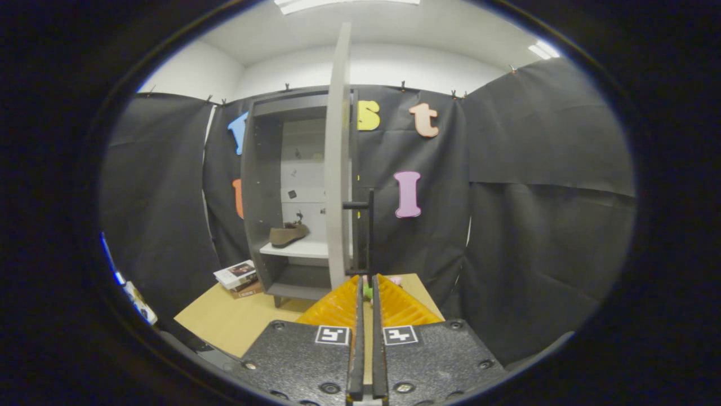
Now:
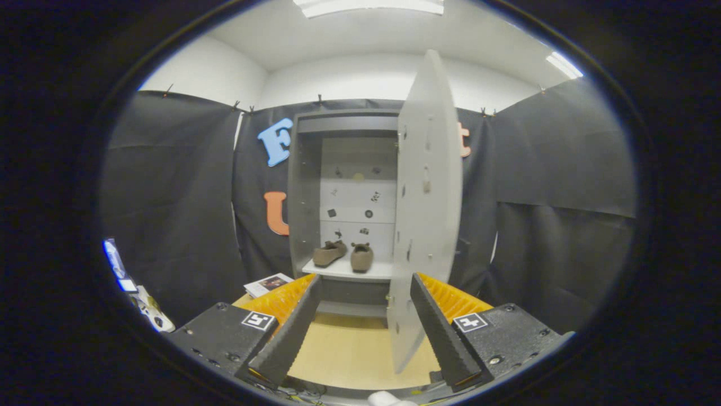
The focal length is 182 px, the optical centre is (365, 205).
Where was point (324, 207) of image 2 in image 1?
[284, 189]
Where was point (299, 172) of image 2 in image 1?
[255, 154]
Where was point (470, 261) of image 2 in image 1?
[443, 245]
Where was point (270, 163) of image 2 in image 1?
[238, 151]
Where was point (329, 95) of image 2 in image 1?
[297, 84]
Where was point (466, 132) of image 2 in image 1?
[434, 113]
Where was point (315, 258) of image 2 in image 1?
[271, 238]
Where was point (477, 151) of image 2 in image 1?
[447, 132]
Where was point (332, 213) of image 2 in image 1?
[293, 194]
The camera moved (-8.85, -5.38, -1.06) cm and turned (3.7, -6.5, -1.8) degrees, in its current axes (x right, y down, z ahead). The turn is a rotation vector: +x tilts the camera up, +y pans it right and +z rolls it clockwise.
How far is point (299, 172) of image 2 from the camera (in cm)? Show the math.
Match in image 1: (255, 154)
Lens distortion: too large to triangulate
Estimated depth: about 60.5 cm
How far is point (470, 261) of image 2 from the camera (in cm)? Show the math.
Match in image 1: (443, 245)
Lens distortion: too large to triangulate
Estimated depth: about 99.7 cm
